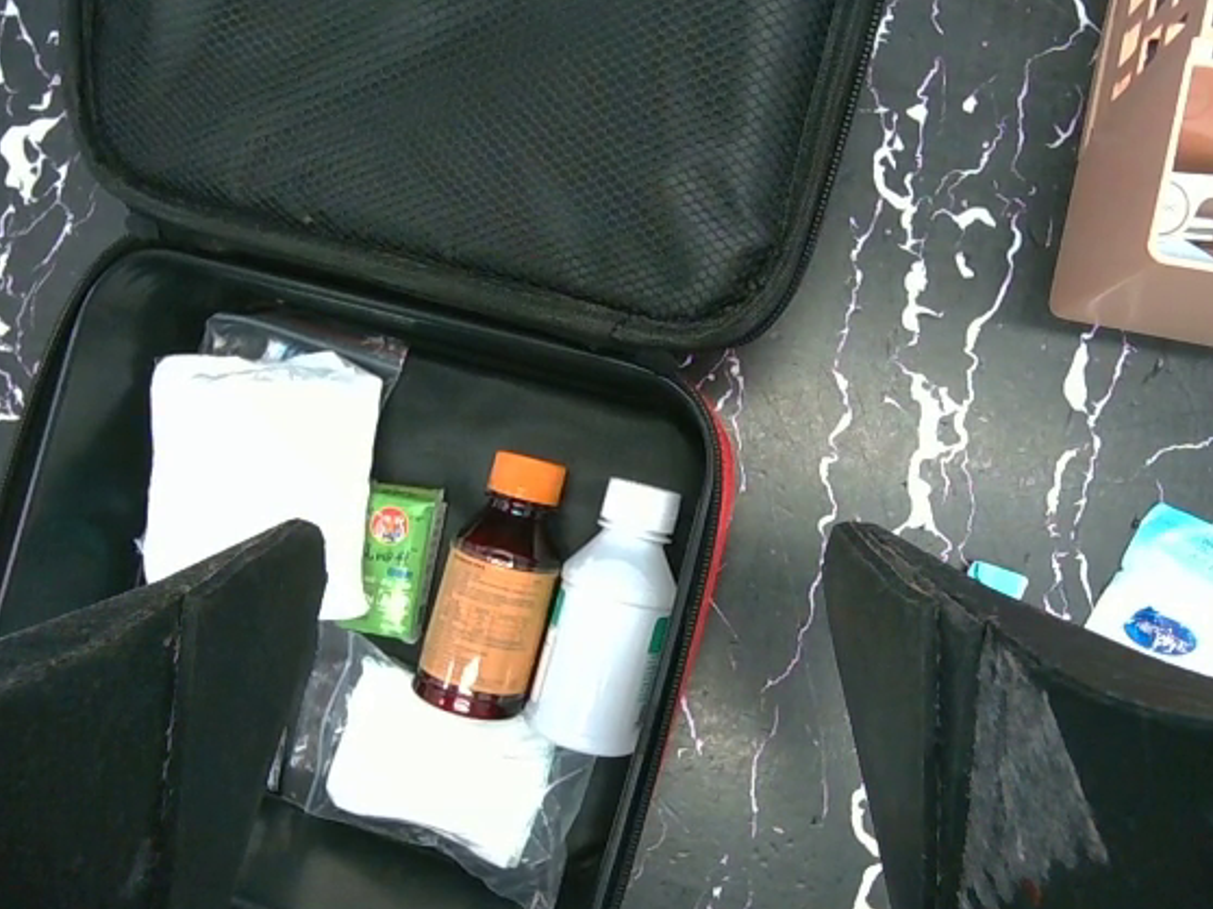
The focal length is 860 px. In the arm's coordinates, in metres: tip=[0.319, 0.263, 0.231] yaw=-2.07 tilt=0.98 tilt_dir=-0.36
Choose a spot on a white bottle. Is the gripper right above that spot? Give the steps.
White bottle: pixel (596, 677)
Going straight down, the gripper lands at: (679, 523)
Gap right in the picture ≈ -0.028 m
Gap up in the picture ≈ -0.056 m
Picture right, in the arm's axes = (cos(yaw), sin(yaw)) = (cos(-2.07), sin(-2.07)) = (-0.479, -0.878)
Picture up, in the arm's axes = (-sin(yaw), cos(yaw)) = (0.878, -0.479)
Move = gap right × picture right + gap up × picture up = -0.028 × (-0.479, -0.878) + (-0.056) × (0.878, -0.479) = (-0.036, 0.051) m
Goal = tip + move = (0.319, 0.263) + (-0.036, 0.051) = (0.283, 0.314) m
Distance to move = √((-0.036)² + 0.051²) = 0.062 m
Lined up (within 0.02 m)? 0.062 ≥ 0.02, so no
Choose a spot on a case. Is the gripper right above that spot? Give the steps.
Case: pixel (527, 144)
Going straight down, the gripper lands at: (679, 523)
Gap right in the picture ≈ -0.039 m
Gap up in the picture ≈ 0.120 m
Picture right, in the arm's axes = (cos(yaw), sin(yaw)) = (cos(-2.07), sin(-2.07)) = (-0.479, -0.878)
Picture up, in the arm's axes = (-sin(yaw), cos(yaw)) = (0.878, -0.479)
Move = gap right × picture right + gap up × picture up = -0.039 × (-0.479, -0.878) + 0.120 × (0.878, -0.479) = (0.124, -0.023) m
Goal = tip + move = (0.319, 0.263) + (0.124, -0.023) = (0.443, 0.240) m
Distance to move = √(0.124² + (-0.023)²) = 0.126 m
Lined up (within 0.02 m)? 0.126 ≥ 0.02, so no
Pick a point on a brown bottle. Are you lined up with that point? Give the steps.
Brown bottle: pixel (494, 596)
Going straight down, the gripper lands at: (679, 523)
Gap right in the picture ≈ -0.066 m
Gap up in the picture ≈ -0.027 m
Picture right, in the arm's axes = (cos(yaw), sin(yaw)) = (cos(-2.07), sin(-2.07)) = (-0.479, -0.878)
Picture up, in the arm's axes = (-sin(yaw), cos(yaw)) = (0.878, -0.479)
Move = gap right × picture right + gap up × picture up = -0.066 × (-0.479, -0.878) + (-0.027) × (0.878, -0.479) = (0.008, 0.071) m
Goal = tip + move = (0.319, 0.263) + (0.008, 0.071) = (0.327, 0.334) m
Distance to move = √(0.008² + 0.071²) = 0.071 m
Lined up (within 0.02 m)? 0.071 ≥ 0.02, so no
